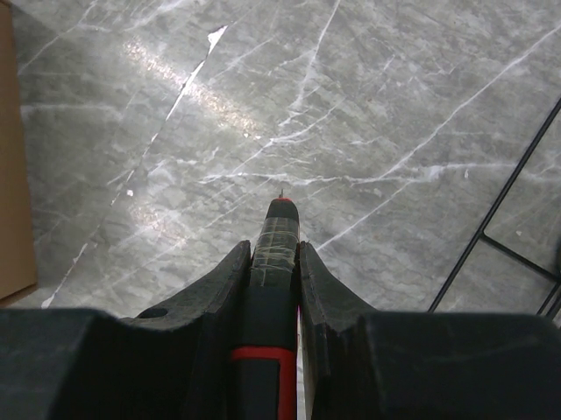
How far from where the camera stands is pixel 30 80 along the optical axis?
311 mm

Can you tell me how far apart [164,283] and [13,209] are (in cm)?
14.7

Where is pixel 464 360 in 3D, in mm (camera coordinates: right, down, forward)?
(16, 14, 31)

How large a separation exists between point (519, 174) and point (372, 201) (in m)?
0.140

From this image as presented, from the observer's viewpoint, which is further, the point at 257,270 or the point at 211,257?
the point at 211,257

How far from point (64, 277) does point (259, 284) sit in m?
0.300

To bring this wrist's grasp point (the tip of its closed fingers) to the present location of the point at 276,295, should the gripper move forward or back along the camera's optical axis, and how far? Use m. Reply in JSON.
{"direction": "back", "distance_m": 0.038}

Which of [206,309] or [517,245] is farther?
[517,245]

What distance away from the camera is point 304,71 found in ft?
1.019

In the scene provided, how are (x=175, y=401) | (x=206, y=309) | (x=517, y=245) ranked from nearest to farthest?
(x=175, y=401)
(x=206, y=309)
(x=517, y=245)

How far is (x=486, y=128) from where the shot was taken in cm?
31.5

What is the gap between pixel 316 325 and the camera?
0.070m

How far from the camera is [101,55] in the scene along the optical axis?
1.014ft

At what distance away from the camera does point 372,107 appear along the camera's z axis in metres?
0.314

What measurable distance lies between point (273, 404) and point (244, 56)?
0.962ft

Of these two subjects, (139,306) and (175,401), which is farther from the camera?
(139,306)

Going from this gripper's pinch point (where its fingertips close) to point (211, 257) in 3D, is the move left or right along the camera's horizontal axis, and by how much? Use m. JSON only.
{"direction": "left", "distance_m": 0.066}

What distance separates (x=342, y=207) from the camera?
323 millimetres

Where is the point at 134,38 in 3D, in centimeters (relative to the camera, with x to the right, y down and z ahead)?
(-13.8, -15.3, 30.8)

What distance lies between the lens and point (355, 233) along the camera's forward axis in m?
0.325

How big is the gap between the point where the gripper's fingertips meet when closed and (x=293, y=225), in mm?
17

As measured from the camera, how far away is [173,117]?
0.315 meters

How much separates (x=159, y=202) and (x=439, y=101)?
0.275 metres

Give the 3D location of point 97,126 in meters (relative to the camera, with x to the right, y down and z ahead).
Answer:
(-0.175, -0.075, 0.315)

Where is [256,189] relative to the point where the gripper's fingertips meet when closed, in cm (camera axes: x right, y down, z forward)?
(-2.3, -3.6, 17.2)

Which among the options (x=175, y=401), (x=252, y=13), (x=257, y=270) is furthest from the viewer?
(x=252, y=13)

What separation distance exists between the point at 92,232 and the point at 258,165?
0.170 metres
